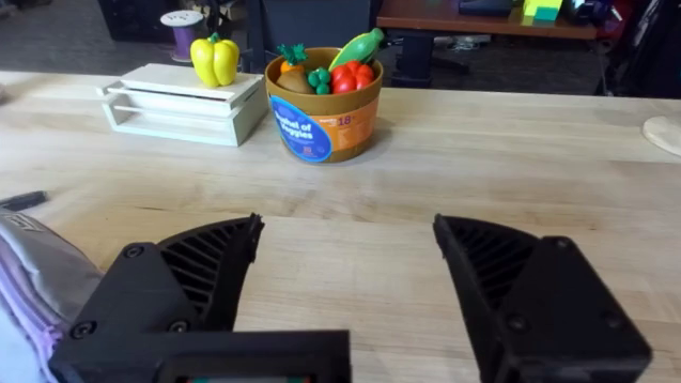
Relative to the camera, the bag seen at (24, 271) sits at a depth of 0.24 metres.
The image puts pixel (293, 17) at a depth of 1.19 metres.
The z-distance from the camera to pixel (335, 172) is 0.47 metres.
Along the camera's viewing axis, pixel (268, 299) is 0.33 metres out.
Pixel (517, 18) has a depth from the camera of 1.29 metres.
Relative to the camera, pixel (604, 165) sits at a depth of 0.47 metres.
